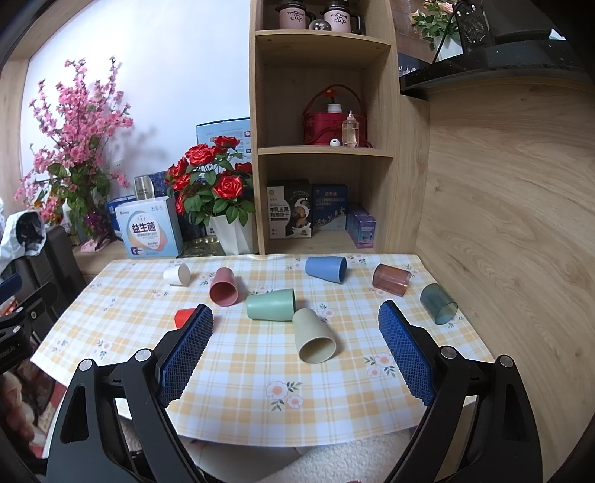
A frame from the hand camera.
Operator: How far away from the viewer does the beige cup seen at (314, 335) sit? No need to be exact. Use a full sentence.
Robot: From the viewpoint of this photo, the beige cup seen at (314, 335) is 38 cm away.
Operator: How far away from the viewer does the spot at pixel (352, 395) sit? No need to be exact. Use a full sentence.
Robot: From the viewpoint of this photo, the spot at pixel (352, 395) is 33 cm away.
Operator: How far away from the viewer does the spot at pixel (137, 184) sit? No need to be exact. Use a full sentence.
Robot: From the viewpoint of this photo, the spot at pixel (137, 184) is 80 cm away.
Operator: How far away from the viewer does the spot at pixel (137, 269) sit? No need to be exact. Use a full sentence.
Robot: From the viewpoint of this photo, the spot at pixel (137, 269) is 70 cm away.
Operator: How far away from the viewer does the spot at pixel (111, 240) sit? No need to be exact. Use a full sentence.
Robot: From the viewpoint of this photo, the spot at pixel (111, 240) is 99 cm away.
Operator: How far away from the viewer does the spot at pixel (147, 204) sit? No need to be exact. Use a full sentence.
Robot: From the viewpoint of this photo, the spot at pixel (147, 204) is 74 cm away.
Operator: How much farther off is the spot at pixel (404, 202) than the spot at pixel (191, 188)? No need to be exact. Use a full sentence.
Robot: Seen from the camera, the spot at pixel (404, 202) lies further off than the spot at pixel (191, 188) by about 9 cm.
